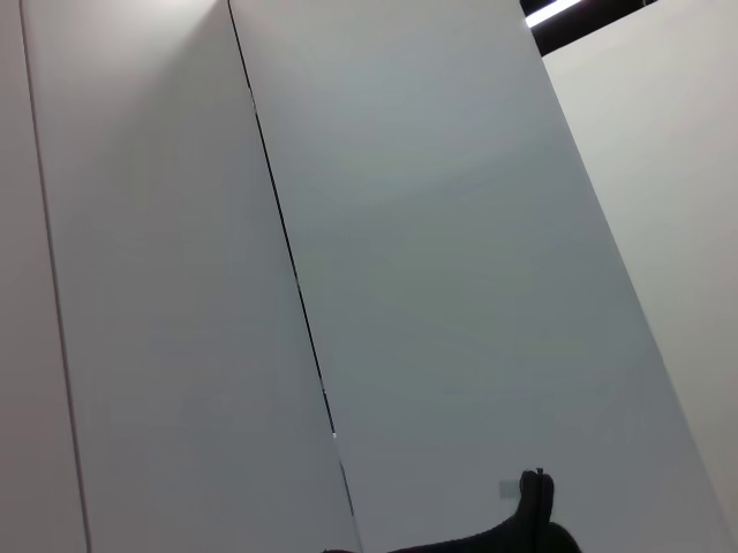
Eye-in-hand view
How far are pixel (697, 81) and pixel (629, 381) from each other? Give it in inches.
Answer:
Approximately 57 in.
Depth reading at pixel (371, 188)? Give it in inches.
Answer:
Approximately 40 in.
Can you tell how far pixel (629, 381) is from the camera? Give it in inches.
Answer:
Approximately 33 in.
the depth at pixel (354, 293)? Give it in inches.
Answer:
Approximately 39 in.
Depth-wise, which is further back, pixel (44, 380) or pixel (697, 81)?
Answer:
Pixel (697, 81).
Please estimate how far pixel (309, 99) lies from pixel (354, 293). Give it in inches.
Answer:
Approximately 12 in.
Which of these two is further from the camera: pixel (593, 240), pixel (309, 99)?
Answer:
Pixel (309, 99).
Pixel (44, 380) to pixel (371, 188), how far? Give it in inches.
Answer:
Approximately 22 in.
